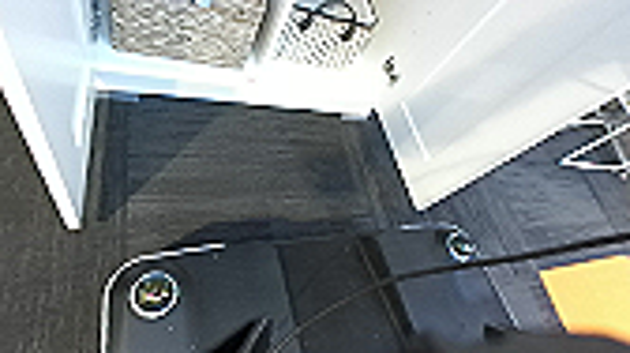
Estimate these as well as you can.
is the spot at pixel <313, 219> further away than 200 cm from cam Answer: no
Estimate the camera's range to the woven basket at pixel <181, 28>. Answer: 75.4 cm
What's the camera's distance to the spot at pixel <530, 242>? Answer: 120.2 cm
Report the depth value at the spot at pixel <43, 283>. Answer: 60.2 cm
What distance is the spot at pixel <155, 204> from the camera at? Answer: 74.5 cm
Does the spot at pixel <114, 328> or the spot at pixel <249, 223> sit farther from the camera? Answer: the spot at pixel <249, 223>
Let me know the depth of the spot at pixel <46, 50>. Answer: 38.5 cm
